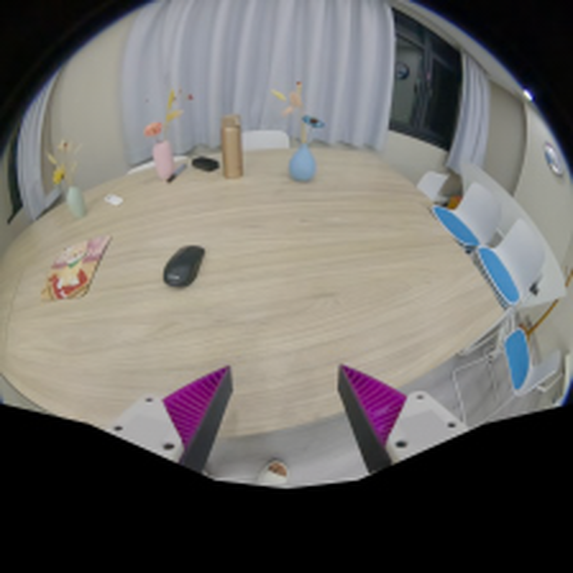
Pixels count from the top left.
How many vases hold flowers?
Three vases.
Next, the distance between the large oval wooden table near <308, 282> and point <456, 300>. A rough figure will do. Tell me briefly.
Roughly 36 cm.
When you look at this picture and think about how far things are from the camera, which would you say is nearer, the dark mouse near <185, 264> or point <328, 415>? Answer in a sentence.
Point <328, 415> sits closer.
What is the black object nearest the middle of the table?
It is a computer mouse.
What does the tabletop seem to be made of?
It seems to be made of light wood or a wood-look laminate.
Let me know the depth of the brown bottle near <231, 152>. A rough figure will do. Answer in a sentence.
I'd say 58 cm.
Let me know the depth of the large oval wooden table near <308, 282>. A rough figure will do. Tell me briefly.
41 cm from the camera.
